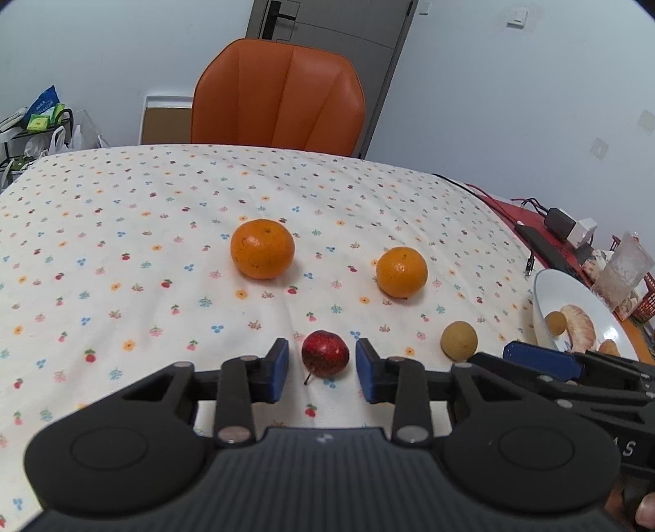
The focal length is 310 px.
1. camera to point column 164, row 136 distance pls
1366 millimetres
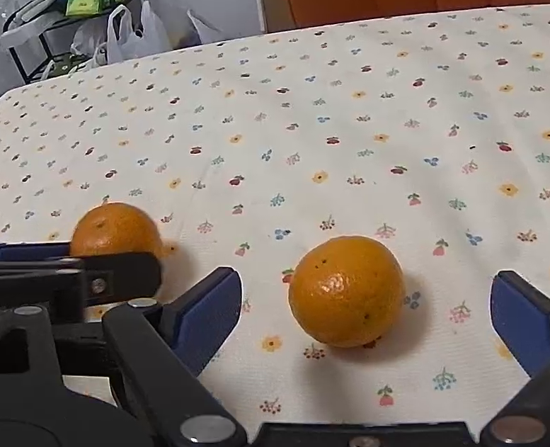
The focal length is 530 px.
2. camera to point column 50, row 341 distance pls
84 millimetres
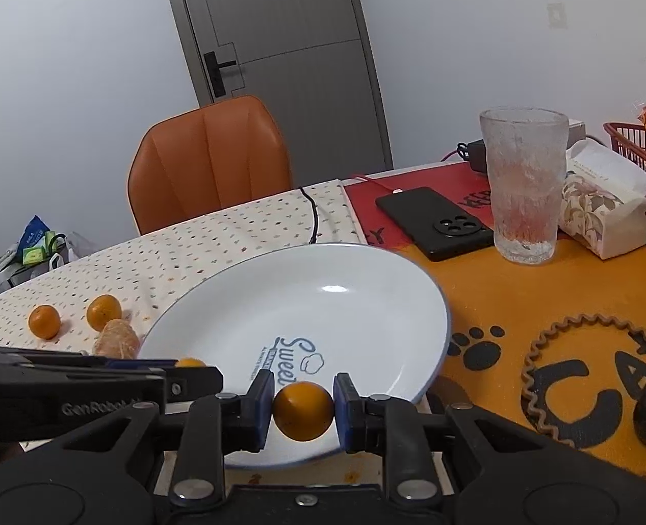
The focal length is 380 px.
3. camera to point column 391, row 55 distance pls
1482 millimetres
